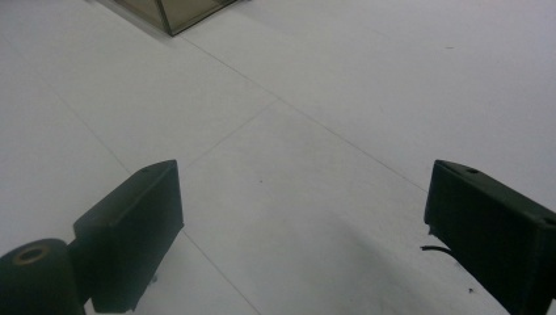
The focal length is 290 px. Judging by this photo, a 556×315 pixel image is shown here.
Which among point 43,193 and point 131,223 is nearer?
point 131,223

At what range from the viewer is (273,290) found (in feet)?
0.37

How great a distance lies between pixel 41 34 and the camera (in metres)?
0.21

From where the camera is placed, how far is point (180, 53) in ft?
0.67

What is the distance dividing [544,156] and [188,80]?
0.698 feet

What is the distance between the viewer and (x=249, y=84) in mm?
185

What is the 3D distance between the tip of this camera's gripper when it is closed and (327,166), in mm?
40

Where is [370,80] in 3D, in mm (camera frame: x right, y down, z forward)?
(62, -51, 189)

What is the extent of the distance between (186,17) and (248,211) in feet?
0.57

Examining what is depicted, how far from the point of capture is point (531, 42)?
0.22m

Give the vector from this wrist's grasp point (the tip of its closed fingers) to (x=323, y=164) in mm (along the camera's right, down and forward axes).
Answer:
(15, -3, 37)

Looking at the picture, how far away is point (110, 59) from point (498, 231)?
0.758ft

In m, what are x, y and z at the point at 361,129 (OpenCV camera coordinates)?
(0.048, -0.016, 0.164)

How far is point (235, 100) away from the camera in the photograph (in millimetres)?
176

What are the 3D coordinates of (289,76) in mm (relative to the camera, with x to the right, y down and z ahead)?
(8, -54, 190)

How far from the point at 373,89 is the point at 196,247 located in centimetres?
14.1

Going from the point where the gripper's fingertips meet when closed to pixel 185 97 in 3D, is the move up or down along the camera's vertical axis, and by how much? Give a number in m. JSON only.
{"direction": "up", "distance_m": 0.043}

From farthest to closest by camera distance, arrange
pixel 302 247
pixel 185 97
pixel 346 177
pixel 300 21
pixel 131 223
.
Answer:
pixel 300 21 > pixel 185 97 > pixel 346 177 > pixel 302 247 > pixel 131 223

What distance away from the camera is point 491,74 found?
195 millimetres

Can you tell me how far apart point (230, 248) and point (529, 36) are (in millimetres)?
274

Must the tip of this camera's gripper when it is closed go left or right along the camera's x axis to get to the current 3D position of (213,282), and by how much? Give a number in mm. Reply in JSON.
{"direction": "left", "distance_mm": 35}

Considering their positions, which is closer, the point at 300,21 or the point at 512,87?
the point at 512,87

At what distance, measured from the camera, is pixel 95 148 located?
6.03 inches

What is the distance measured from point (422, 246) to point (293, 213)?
2.31 inches

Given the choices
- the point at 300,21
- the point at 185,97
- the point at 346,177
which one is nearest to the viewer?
the point at 346,177

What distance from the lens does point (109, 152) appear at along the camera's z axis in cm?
15.2

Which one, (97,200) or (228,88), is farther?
(228,88)
